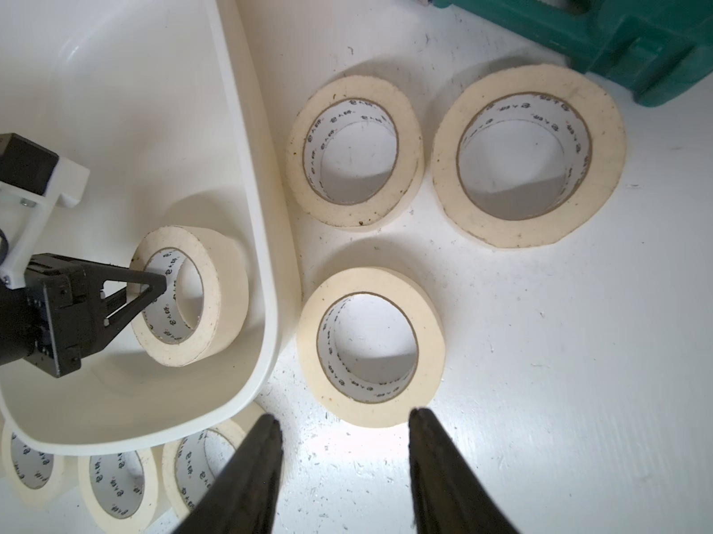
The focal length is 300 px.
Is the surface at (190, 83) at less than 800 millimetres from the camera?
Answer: Yes.
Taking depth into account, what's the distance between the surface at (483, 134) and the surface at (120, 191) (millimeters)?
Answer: Approximately 399 millimetres.
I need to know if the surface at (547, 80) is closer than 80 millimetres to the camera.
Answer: No.
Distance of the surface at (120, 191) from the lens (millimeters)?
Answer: Approximately 342 millimetres.
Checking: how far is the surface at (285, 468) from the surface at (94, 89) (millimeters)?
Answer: Approximately 476 millimetres.
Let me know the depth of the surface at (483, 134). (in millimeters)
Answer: Approximately 249 millimetres.
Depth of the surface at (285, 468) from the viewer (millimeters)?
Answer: Approximately 290 millimetres.
